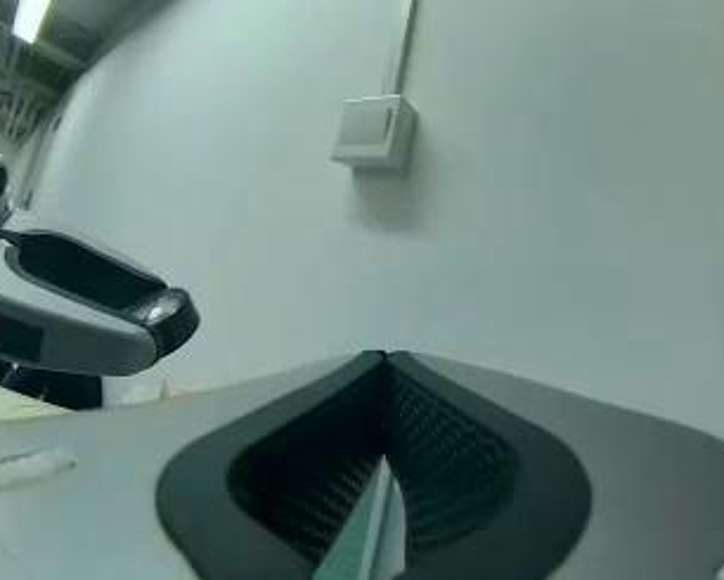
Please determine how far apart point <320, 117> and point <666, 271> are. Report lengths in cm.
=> 47.9 centimeters
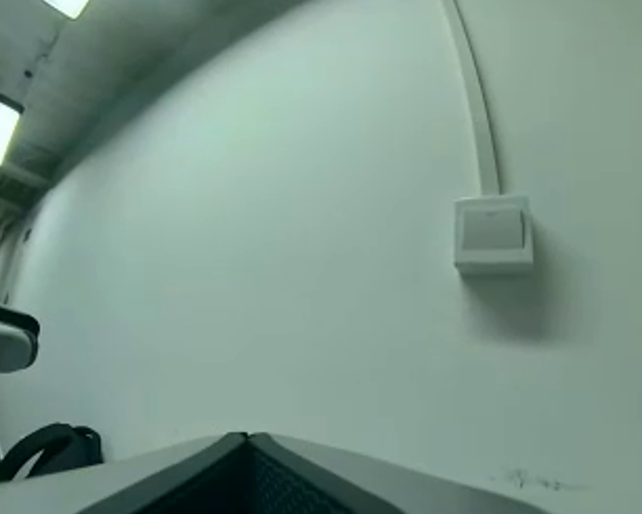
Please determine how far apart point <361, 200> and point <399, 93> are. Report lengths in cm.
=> 21.3 centimeters
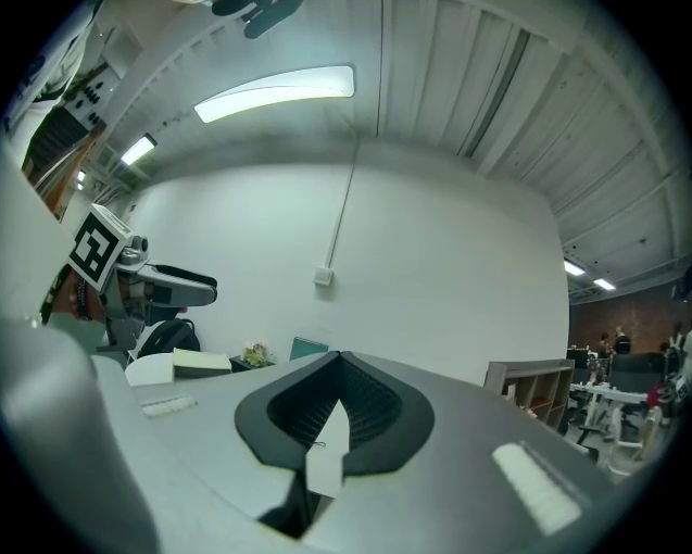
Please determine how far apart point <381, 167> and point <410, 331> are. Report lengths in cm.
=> 106.9 centimeters
